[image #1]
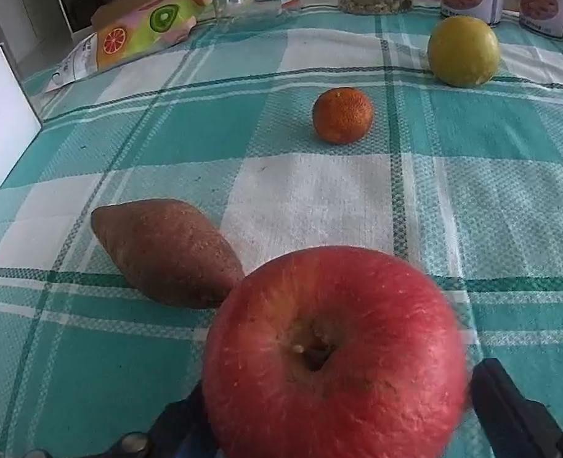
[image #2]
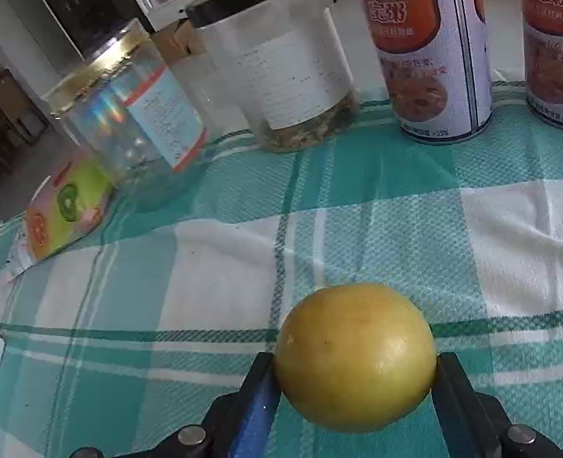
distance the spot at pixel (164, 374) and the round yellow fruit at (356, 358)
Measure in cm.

13.8

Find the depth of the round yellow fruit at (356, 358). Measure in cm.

8.7

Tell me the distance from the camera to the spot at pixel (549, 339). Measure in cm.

11.5

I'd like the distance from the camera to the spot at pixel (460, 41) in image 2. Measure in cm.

15.0

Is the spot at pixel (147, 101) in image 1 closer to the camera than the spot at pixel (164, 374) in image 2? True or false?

false

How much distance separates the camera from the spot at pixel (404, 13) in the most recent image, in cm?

14.9

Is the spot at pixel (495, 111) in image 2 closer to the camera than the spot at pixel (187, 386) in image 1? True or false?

false

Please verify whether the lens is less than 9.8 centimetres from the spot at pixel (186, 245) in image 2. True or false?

false

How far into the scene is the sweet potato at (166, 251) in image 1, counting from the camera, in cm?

13.0

